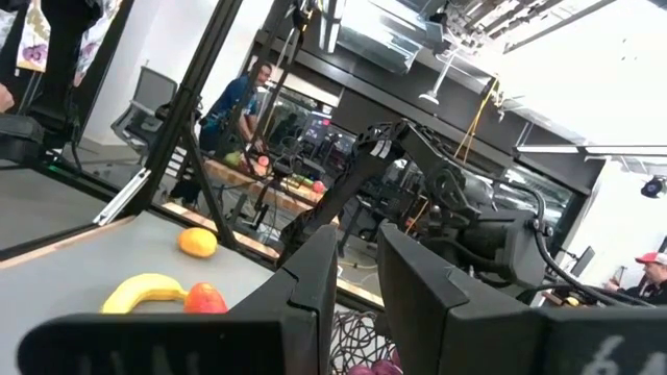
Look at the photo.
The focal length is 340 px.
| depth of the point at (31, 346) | 34 millimetres |
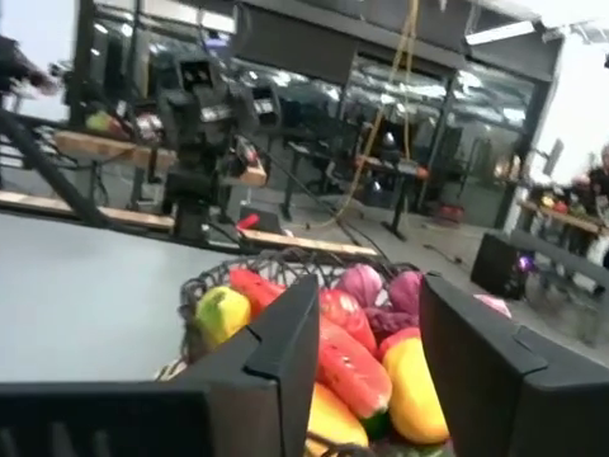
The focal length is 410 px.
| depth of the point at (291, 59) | 4422 millimetres |
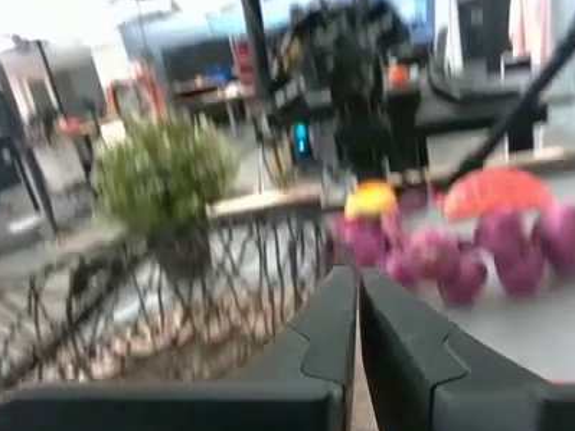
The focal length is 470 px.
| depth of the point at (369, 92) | 656 millimetres |
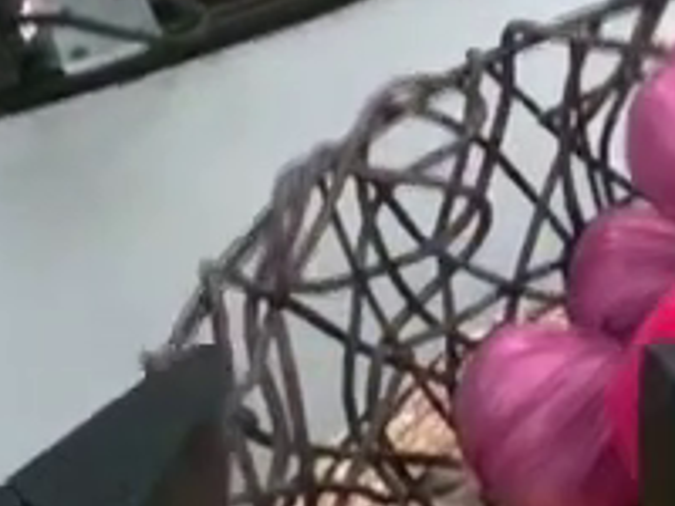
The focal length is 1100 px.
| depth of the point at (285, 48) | 522 millimetres |
